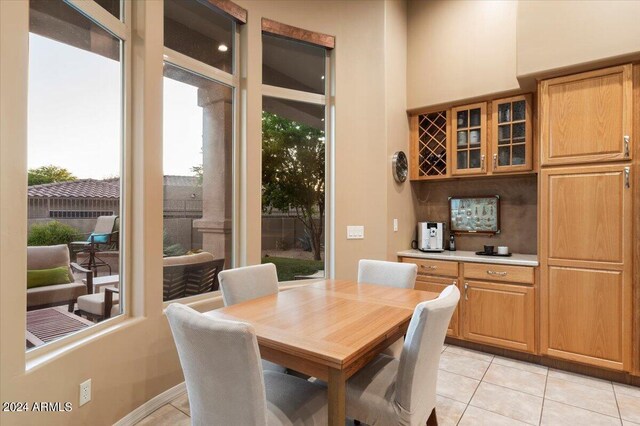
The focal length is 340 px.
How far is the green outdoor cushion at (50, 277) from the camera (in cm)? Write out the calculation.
Opposite edges: (26, 279), (71, 273)
Real span ≈ 23.7 cm
Apparent span = √((71 − 26)² + (279 − 273)²) = 45 px
Depth = focal length × real span / apparent span = 340 × 23.7 / 45 = 179.1 cm
